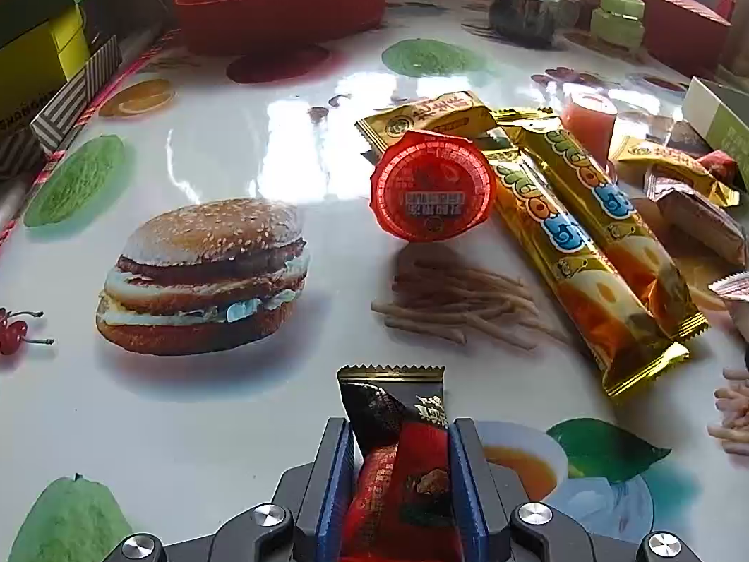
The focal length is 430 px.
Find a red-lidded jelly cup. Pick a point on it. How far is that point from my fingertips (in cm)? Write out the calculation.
Where the fingertips would meet: at (394, 435), depth: about 13.1 cm
Red-lidded jelly cup: at (432, 184), depth: about 15.6 cm
Forward = object depth - fingertip depth = 15.6 - 13.1 = 2.5 cm
Right of the fingertips: about 1.4 cm
Down from the fingertips: about -8.6 cm
Straight-line distance = sqrt(forward^2 + right^2 + down^2) = sqrt(2.5^2 + 1.4^2 + (-8.6)^2) = 9.1 cm
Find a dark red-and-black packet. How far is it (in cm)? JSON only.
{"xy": [400, 531], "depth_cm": 10.0}
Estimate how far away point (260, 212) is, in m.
0.186
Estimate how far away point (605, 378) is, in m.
0.130
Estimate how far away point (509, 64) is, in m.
0.292
